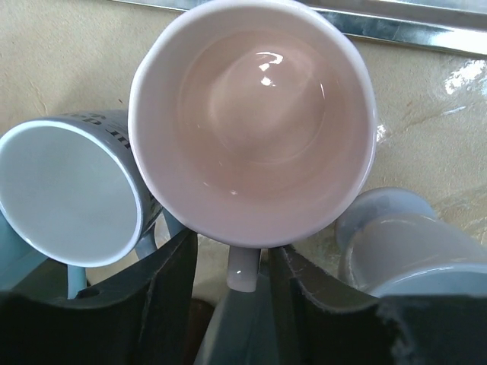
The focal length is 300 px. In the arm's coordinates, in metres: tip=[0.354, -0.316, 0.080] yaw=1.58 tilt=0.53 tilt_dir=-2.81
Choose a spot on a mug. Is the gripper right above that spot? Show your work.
Mug: at (253, 205)
Where the gripper would land: (231, 233)
Error right in the image ≈ 0.010 m
Error up in the image ≈ 0.017 m
Image right, in the arm's axes = (cos(yaw), sin(yaw)) = (cos(1.58), sin(1.58)) = (-0.009, 1.000)
Image up, in the arm's axes = (-sin(yaw), cos(yaw)) = (-1.000, -0.009)
Move = error right × image right + error up × image up = 0.010 × (-0.009, 1.000) + 0.017 × (-1.000, -0.009) = (-0.017, 0.010) m
New position = tip + move = (0.354, -0.316) + (-0.017, 0.010) = (0.337, -0.306) m
Distance to move = √((-0.017)² + 0.010²) = 0.01972 m
Lined up (within 0.02 m)? 0.01972 < 0.02, so yes
